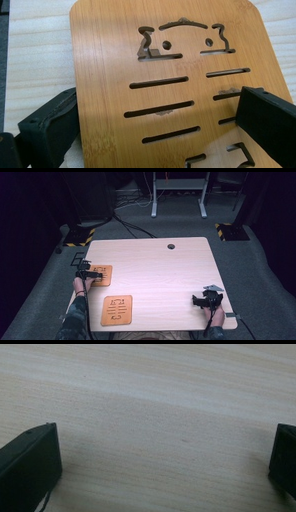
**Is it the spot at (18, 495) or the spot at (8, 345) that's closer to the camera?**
That would be the spot at (18, 495).

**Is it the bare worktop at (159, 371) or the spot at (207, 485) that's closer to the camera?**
That would be the spot at (207, 485).

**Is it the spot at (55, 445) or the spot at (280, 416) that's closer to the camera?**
That would be the spot at (55, 445).

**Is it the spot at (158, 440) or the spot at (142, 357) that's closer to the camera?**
That would be the spot at (158, 440).

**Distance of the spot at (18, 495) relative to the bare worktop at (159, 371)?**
About 0.091m apart.

